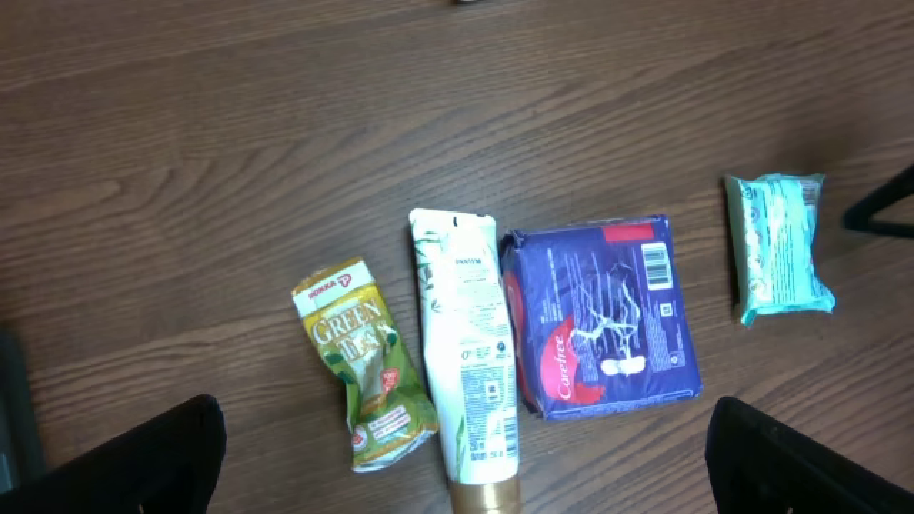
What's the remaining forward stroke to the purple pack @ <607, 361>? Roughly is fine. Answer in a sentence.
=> Ignoring sideways offset, the purple pack @ <607, 361> is ahead of the fingertips along the gripper's pointing direction by 7 inches.
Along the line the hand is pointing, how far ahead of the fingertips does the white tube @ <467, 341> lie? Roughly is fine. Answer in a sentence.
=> The forward distance from the fingertips along the gripper's pointing direction to the white tube @ <467, 341> is 7 inches.
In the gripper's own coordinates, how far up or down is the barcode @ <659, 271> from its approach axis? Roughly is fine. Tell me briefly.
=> Shift 3 inches down.
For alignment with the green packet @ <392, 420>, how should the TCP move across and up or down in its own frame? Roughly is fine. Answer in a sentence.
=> The gripper should go 2 inches to the left and 5 inches down.
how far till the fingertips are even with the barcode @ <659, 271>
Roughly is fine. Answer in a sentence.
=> Along where the gripper points, the separation between its tips and the barcode @ <659, 271> is 8 inches.
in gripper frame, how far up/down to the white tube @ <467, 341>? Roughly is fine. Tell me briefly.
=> It's 5 inches down.
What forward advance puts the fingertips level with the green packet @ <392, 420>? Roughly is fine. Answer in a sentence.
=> Moving straight along its axis, the tool tip reaches the level of the green packet @ <392, 420> after 5 inches.
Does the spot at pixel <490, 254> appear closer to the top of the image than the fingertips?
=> Yes.
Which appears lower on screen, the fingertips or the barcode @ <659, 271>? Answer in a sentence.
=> The fingertips are lower in the picture.
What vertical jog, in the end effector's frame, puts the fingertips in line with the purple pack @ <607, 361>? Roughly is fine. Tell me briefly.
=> Shift 5 inches down.
